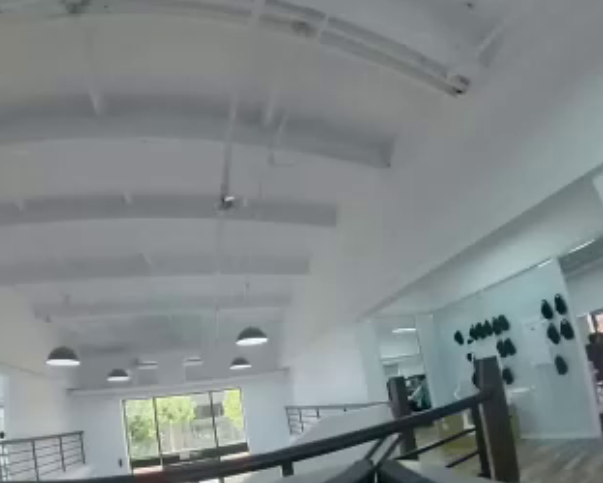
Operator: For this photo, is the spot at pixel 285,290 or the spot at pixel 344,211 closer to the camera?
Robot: It looks like the spot at pixel 344,211 is nearer.
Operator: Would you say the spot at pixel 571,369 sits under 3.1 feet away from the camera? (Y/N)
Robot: N
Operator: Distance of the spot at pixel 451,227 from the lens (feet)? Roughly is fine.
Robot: The spot at pixel 451,227 sits about 8 feet away.
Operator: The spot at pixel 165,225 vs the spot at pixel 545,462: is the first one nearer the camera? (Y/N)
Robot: N
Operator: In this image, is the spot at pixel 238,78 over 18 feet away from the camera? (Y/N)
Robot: N
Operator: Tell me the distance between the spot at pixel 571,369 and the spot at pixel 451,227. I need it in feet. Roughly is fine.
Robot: The distance is about 8 feet.
